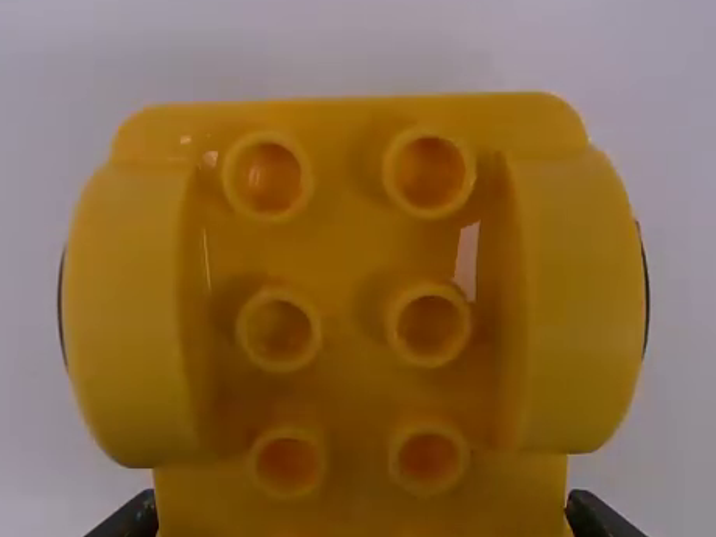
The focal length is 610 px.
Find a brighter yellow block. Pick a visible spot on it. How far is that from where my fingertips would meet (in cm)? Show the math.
Where the fingertips would meet: at (358, 526), depth ≈ 9.5 cm
Brighter yellow block: at (358, 428), depth ≈ 7.3 cm
Ahead = object depth - fingertip depth = 7.3 - 9.5 = -2.2 cm
Right of the fingertips ≈ 0.0 cm
Down from the fingertips ≈ -2.0 cm
Total distance = √(ahead² + right² + down²) = √((-2.2)² + 0.0² + (-2.0)²) = 3.0 cm
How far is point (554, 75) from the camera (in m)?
0.11
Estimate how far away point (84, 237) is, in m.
0.06
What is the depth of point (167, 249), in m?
0.06
